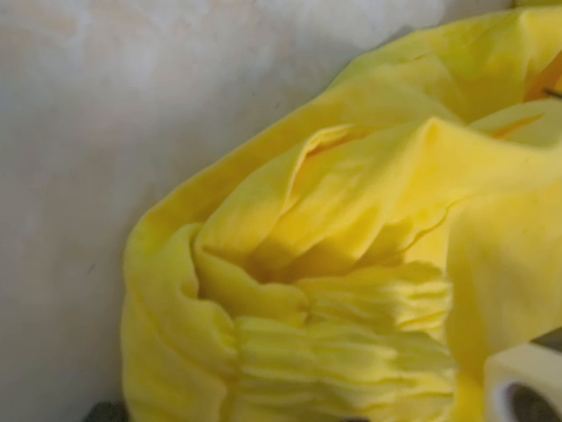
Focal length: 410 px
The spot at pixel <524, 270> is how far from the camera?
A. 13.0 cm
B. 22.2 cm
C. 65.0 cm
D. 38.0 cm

B

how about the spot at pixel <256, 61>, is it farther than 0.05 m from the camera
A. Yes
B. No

A

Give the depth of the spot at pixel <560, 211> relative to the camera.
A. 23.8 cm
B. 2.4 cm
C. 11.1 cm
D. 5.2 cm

A

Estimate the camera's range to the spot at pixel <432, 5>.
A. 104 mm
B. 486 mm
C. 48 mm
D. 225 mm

D

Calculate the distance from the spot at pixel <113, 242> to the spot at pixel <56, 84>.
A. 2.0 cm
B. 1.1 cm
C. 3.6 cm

C

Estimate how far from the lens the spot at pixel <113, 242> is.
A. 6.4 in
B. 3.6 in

B

